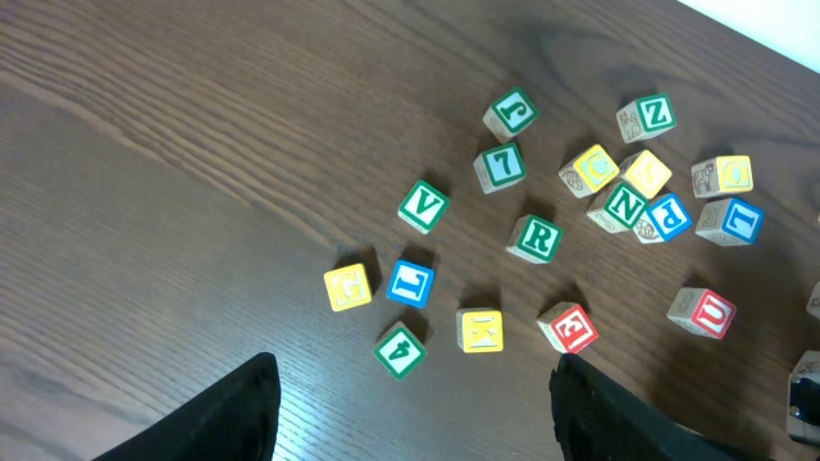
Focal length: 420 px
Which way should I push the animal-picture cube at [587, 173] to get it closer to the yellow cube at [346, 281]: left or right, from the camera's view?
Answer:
left
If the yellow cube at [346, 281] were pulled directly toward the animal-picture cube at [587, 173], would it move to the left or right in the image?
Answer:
right
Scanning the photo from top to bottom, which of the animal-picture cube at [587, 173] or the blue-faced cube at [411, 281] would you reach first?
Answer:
the animal-picture cube
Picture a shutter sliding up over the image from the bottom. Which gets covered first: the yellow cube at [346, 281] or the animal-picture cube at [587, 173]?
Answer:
the yellow cube
